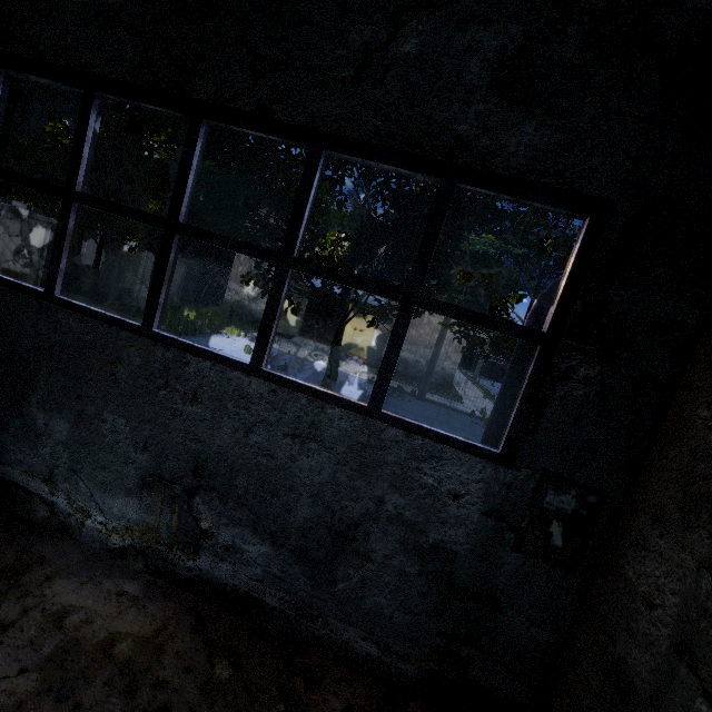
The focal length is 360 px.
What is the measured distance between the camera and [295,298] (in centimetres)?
2609

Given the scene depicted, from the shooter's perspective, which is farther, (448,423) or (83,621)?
(448,423)

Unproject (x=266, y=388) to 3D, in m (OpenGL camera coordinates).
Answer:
(-0.92, -0.34, -3.67)

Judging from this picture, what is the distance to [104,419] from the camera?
403 centimetres

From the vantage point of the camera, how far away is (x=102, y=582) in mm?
3824

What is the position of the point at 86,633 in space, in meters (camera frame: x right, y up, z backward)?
(-2.50, -2.57, -3.30)

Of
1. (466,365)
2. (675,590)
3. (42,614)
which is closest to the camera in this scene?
(675,590)

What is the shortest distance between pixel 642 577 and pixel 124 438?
5043 millimetres

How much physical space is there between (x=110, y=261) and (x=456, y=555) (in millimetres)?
21592

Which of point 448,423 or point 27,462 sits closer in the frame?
point 27,462

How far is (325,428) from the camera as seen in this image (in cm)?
359

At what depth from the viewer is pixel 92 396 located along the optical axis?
403 cm

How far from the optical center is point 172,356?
12.5 feet

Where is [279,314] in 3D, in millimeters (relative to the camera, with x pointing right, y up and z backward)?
(-792, 434, -3701)

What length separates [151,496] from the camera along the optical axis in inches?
157

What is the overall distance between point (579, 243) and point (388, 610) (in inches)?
156

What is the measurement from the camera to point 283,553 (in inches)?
148

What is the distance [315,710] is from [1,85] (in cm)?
734

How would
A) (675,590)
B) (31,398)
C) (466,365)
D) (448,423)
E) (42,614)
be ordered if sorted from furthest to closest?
1. (466,365)
2. (448,423)
3. (31,398)
4. (42,614)
5. (675,590)

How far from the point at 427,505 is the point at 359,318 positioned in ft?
76.2

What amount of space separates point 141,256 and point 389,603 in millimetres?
21949

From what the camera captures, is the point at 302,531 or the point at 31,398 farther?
the point at 31,398

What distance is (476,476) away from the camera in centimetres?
337
